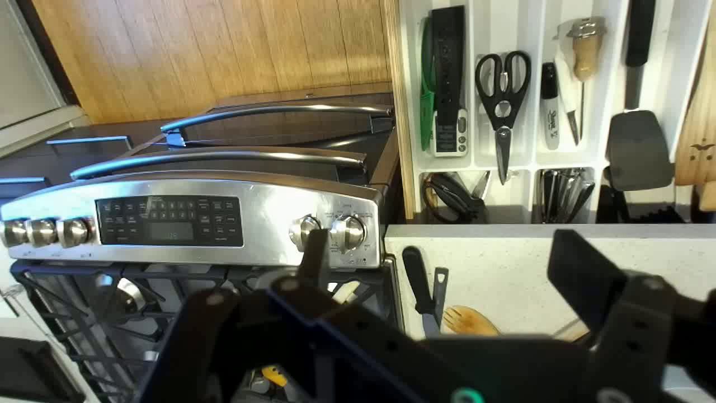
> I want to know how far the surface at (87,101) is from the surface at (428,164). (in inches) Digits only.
42.2
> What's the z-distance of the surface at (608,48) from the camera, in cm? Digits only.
56.9
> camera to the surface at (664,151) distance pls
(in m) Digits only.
0.628
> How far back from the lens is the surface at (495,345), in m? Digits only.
0.094
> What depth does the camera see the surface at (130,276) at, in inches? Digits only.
29.4
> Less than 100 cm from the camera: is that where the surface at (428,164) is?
yes
